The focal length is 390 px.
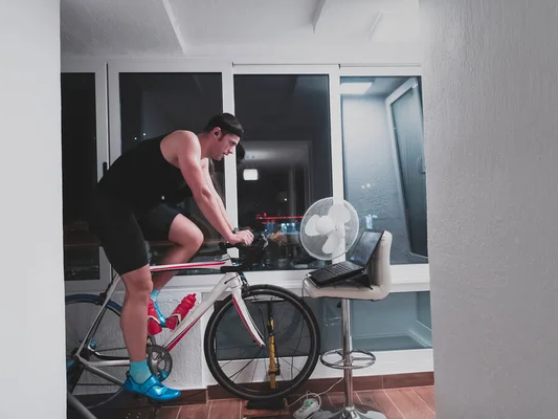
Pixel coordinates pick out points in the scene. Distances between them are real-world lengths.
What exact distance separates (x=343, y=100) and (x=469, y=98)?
1.50 meters

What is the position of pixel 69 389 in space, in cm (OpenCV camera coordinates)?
(-107, 92, 199)

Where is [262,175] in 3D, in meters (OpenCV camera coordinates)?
(-0.11, -0.22, 2.52)

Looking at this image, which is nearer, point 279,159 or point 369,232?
point 369,232

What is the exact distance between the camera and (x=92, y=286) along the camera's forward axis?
2.36 m

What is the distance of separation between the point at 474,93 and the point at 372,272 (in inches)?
42.5

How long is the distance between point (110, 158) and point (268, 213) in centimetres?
103

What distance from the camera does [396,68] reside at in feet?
8.38

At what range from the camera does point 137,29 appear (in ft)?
6.75

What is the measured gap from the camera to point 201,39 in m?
2.32

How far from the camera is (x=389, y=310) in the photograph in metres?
2.66

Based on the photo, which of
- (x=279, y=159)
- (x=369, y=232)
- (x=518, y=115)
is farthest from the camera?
(x=279, y=159)

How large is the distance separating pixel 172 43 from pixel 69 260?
145 centimetres

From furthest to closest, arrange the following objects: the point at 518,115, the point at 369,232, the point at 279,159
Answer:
the point at 279,159
the point at 369,232
the point at 518,115

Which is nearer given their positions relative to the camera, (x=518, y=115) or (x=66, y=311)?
(x=518, y=115)

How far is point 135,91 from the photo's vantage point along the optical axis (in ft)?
7.97

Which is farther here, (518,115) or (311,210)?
(311,210)

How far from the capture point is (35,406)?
51.5 inches

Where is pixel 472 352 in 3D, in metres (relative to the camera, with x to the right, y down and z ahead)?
(0.62, 0.46, 1.23)

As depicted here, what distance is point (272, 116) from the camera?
255cm

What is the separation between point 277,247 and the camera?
8.30 ft

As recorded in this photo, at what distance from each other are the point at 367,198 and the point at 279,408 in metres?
1.41

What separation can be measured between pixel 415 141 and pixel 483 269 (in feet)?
5.40
